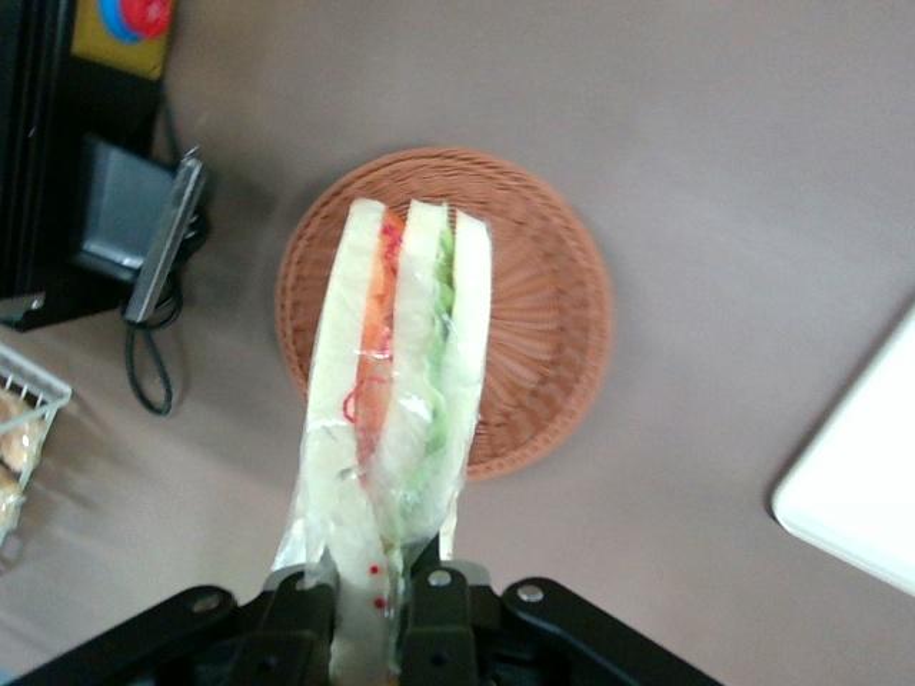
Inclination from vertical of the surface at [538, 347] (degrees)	83
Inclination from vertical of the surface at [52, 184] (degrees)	8
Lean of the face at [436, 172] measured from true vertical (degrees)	37
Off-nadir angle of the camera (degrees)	17
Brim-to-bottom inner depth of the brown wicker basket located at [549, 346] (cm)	4.7
